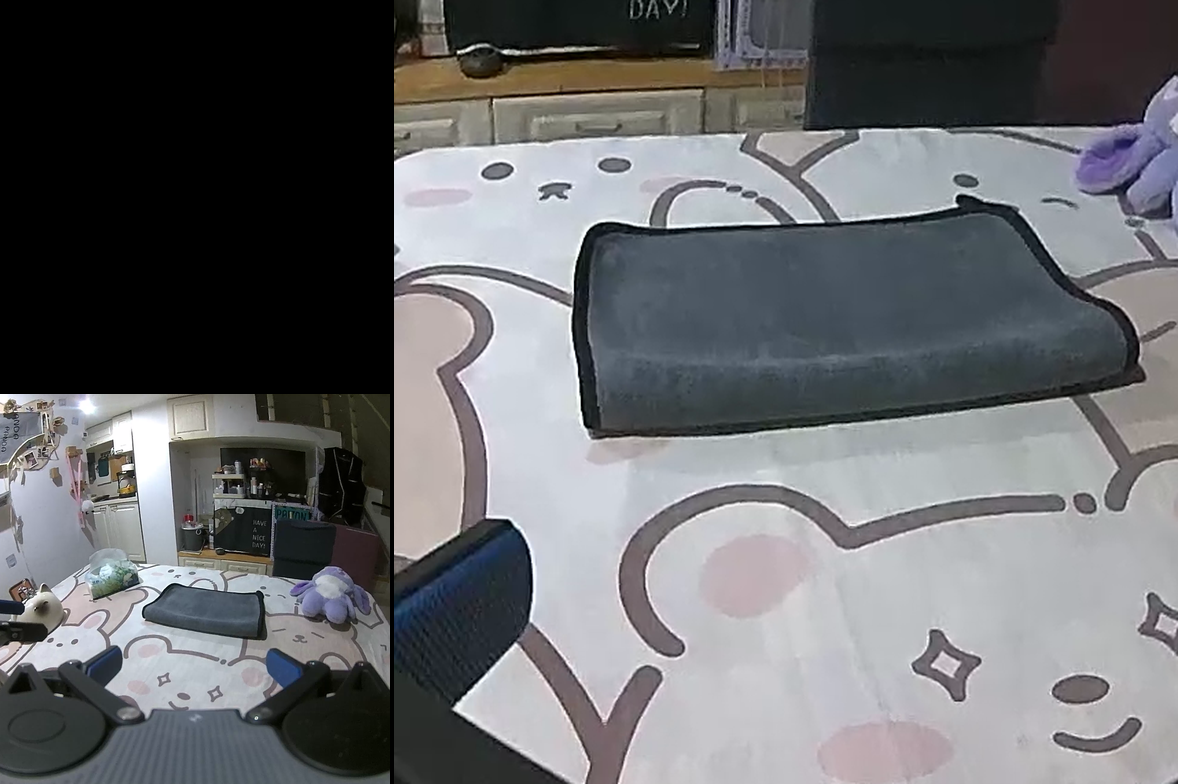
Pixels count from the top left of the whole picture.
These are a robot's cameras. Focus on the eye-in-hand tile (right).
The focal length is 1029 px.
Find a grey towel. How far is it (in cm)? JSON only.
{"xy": [831, 319], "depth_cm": 59.0}
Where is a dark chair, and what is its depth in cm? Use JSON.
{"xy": [941, 3], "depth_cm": 144.7}
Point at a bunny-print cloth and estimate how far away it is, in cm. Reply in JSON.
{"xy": [872, 525], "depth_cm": 47.0}
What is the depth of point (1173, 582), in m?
0.452
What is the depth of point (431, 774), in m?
0.065
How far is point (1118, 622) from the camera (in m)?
0.429
